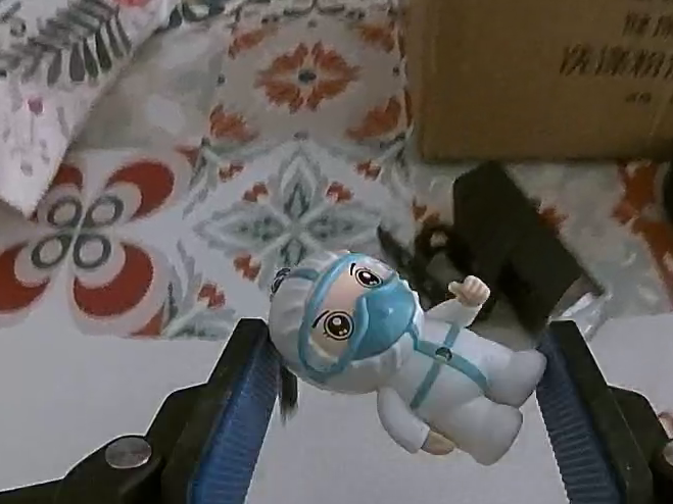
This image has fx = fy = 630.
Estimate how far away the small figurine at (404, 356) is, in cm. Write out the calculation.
True size ≈ 4.7 cm
Opposite edges: (269, 330), (537, 382)
Size in pixels = √((537 − 269)² + (382 − 330)²) = 273 px
Distance = focal length × true size / size in pixels = 630 × 4.7 / 273 = 10.8 cm
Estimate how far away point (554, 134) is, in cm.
25.3
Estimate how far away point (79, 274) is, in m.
0.219
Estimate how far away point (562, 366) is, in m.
0.098
